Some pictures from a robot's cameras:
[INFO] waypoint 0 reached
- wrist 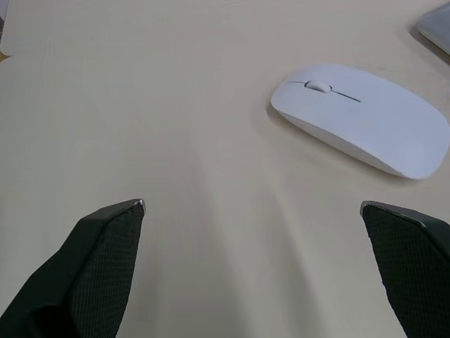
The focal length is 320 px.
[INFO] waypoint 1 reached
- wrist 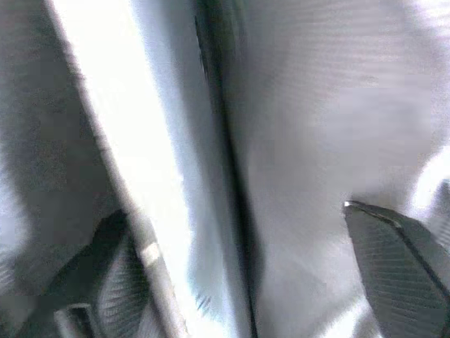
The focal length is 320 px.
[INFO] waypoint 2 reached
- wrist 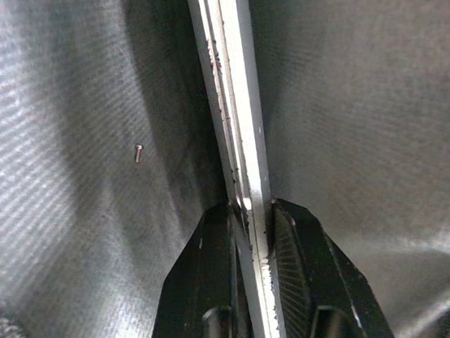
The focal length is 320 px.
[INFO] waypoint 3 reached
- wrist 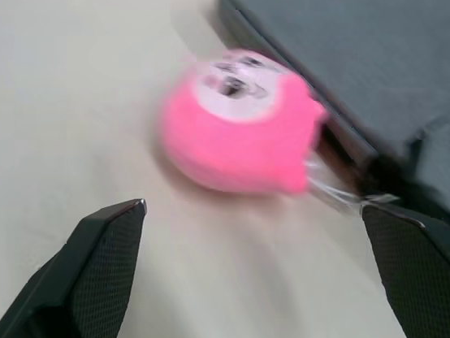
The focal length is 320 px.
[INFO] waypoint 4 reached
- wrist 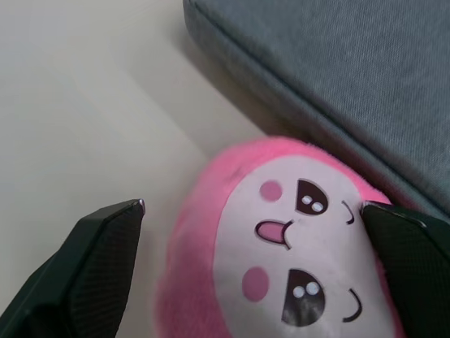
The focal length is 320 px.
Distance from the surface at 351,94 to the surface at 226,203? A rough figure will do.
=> ~2 inches
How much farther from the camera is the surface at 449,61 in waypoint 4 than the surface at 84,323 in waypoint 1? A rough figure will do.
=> 2 inches
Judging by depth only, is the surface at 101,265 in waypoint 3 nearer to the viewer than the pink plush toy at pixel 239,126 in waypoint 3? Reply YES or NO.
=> YES
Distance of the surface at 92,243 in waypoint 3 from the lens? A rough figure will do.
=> ~3 inches
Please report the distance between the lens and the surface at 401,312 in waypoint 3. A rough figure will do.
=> ~3 inches
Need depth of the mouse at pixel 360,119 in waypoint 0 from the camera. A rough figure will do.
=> ~8 inches
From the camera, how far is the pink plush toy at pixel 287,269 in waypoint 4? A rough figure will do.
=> ~3 inches
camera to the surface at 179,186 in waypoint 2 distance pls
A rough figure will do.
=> ~5 inches
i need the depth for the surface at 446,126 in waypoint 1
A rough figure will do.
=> ~3 inches
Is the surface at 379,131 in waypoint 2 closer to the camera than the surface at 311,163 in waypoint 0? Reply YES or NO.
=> YES
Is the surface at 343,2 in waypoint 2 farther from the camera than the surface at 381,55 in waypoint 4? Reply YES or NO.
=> NO
